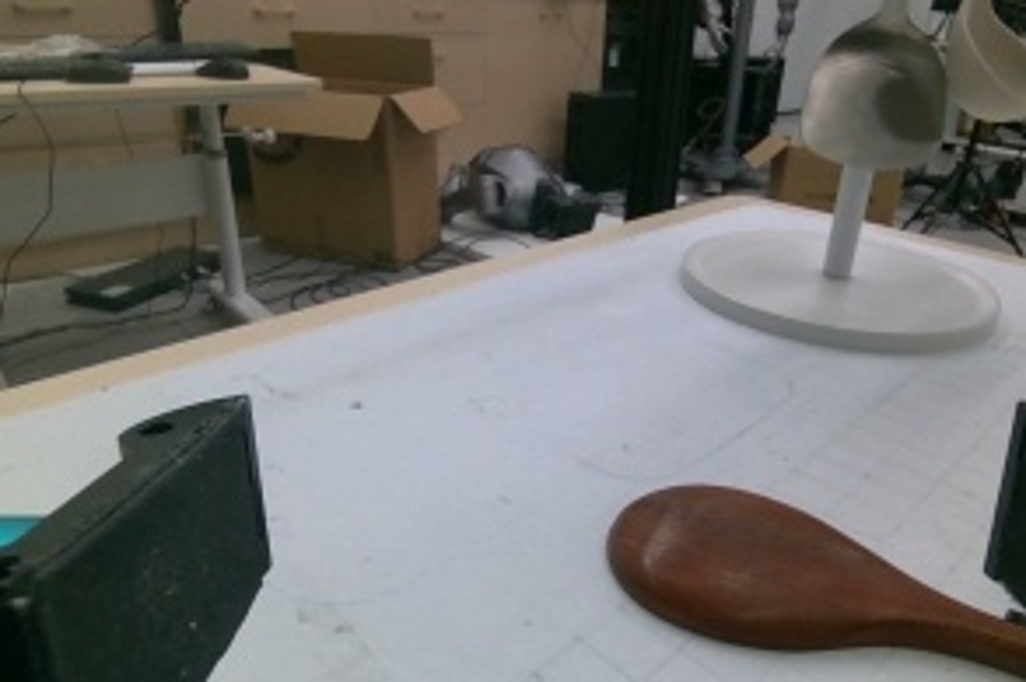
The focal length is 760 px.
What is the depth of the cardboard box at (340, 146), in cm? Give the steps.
Actual size ~ 68.5 cm
Endpoints: (323, 258), (357, 36)
Size in pixels = sqrt((357 - 323)**2 + (258 - 36)**2) = 225 px
Depth = focal length * actual size / size in pixels = 760 * 68.5 / 225 = 231.4 cm
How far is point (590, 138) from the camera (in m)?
3.264
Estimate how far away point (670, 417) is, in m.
0.360
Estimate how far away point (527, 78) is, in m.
3.191
